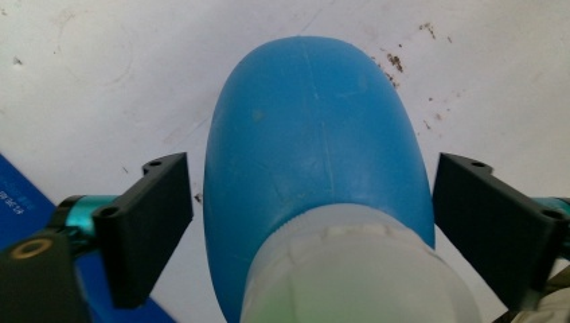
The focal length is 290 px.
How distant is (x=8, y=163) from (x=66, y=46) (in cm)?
9.4

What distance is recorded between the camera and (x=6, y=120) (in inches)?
8.12

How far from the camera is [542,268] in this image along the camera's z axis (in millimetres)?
70

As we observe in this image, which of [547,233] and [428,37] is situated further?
[428,37]

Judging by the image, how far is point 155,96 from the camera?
0.690ft

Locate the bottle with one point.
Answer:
(313, 133)

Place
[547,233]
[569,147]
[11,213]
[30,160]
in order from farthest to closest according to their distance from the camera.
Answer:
[569,147], [30,160], [11,213], [547,233]

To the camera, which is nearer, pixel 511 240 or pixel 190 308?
pixel 511 240

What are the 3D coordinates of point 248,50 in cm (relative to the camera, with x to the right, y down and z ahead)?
(-2.7, -7.9, 20.8)

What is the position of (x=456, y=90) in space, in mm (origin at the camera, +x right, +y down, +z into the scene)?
(130, -54, 220)

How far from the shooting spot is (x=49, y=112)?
20.7 centimetres

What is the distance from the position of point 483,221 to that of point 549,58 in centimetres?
21.9

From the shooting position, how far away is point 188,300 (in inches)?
9.41

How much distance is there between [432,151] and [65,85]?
0.903 ft

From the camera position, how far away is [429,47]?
0.700 feet

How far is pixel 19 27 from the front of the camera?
0.646ft

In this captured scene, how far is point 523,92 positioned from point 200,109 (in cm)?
24.6

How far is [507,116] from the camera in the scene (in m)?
0.23
